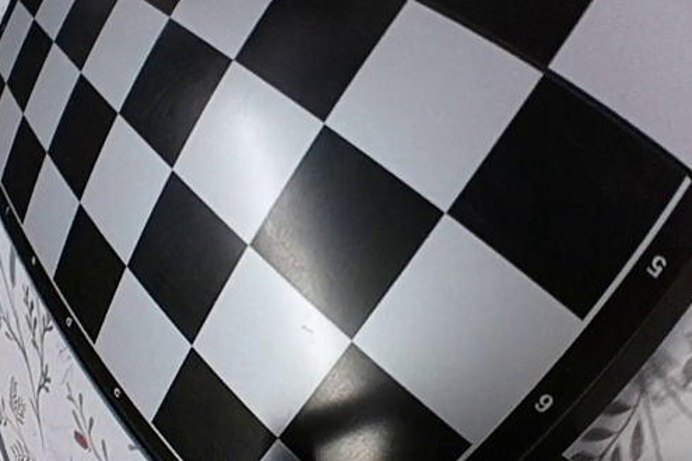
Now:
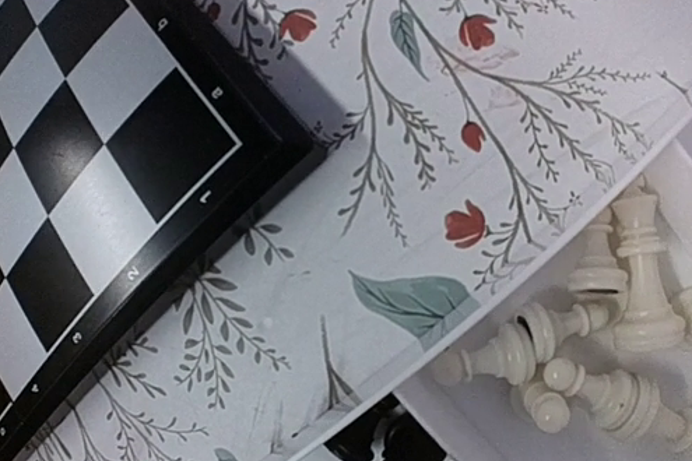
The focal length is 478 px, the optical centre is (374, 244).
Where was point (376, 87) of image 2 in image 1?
out of view
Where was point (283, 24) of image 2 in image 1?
out of view
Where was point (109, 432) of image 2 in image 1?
out of view
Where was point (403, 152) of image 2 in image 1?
out of view
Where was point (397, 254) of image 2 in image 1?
out of view
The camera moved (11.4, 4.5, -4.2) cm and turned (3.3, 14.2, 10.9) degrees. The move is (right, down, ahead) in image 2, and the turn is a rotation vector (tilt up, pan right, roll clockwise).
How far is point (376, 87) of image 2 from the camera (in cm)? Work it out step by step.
Match in image 1: out of view, so can't triangulate
Estimated depth ≈ 12.8 cm
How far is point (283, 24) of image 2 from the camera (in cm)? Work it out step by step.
Match in image 1: out of view, so can't triangulate
Estimated depth ≈ 13.2 cm
